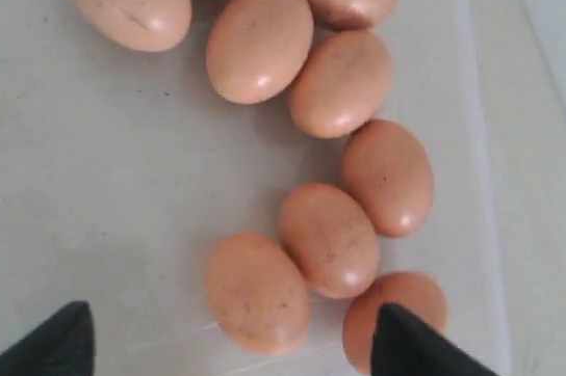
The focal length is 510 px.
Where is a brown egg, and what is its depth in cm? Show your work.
Location: (258, 300)
Endpoints: (229, 238), (286, 352)
Apparent size = √((286 − 229)² + (352 − 238)²) = 127 px
Real size ≈ 5.3 cm
Depth = focal length × real size / apparent size = 510 × 5.3 / 127 = 21.3 cm
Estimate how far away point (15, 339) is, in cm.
21.9
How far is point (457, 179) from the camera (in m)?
0.301
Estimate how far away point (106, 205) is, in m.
0.232
